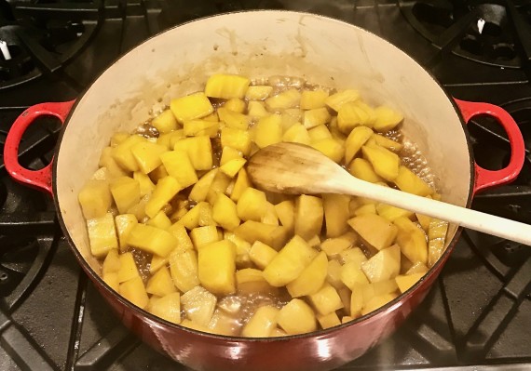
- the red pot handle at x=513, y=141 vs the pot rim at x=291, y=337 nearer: The pot rim
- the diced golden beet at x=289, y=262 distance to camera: 25.4 inches
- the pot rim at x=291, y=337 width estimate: 10.5 inches
